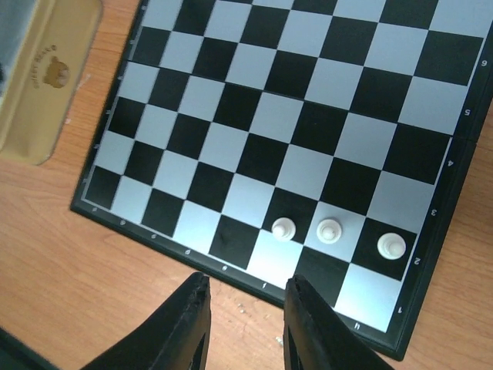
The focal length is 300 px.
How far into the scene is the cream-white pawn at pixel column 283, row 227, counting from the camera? ~20.4 centimetres
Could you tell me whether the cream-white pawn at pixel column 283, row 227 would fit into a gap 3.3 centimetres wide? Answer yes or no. Yes
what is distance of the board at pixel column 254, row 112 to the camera ~22.3 centimetres
